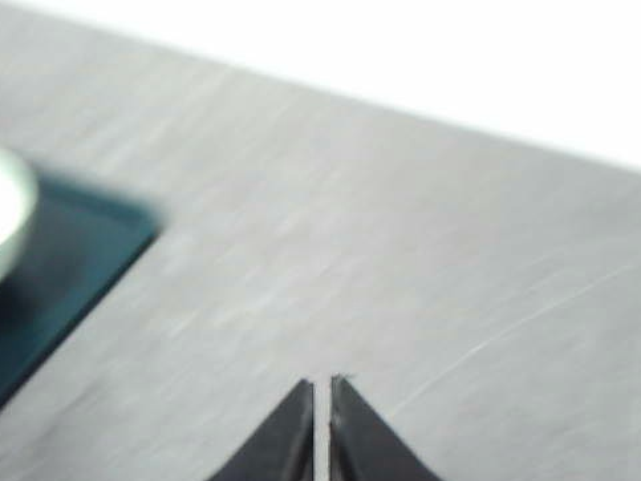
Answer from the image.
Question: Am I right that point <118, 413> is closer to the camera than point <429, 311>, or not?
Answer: yes

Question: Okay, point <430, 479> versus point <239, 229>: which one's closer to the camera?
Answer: Point <430, 479>.

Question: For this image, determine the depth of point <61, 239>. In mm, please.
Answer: Its depth is about 420 millimetres.

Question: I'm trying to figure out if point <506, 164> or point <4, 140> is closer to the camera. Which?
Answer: That's point <4, 140>.

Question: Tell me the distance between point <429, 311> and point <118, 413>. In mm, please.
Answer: About 221 millimetres apart.

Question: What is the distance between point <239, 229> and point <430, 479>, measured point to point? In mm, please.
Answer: roughly 400 millimetres

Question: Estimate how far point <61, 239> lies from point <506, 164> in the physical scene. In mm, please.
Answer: They're about 452 millimetres apart.

